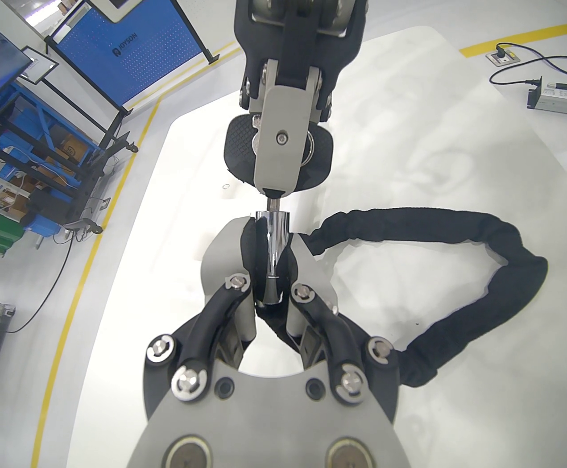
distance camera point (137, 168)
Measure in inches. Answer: ~76.6 in
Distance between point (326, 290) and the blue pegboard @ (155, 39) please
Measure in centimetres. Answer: ~343.2 cm
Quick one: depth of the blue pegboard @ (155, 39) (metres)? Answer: ~2.225 m
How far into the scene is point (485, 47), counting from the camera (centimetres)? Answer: ~109.9 cm
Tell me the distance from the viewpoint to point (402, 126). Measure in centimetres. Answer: ~28.6 cm
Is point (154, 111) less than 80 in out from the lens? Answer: No
